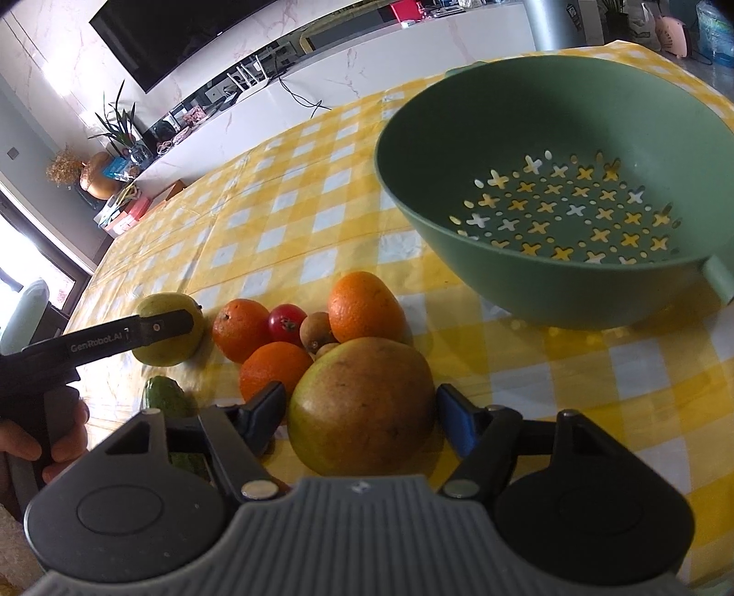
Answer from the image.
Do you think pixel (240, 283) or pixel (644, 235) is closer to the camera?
pixel (644, 235)
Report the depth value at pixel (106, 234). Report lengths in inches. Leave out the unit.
90.9
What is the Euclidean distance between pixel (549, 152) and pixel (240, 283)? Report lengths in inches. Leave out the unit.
11.1
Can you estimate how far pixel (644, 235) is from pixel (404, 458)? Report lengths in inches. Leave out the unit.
7.5
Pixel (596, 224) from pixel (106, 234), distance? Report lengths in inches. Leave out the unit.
126.7
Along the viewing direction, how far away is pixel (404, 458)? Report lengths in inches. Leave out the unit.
4.9
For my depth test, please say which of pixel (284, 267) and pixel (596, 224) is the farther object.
pixel (284, 267)
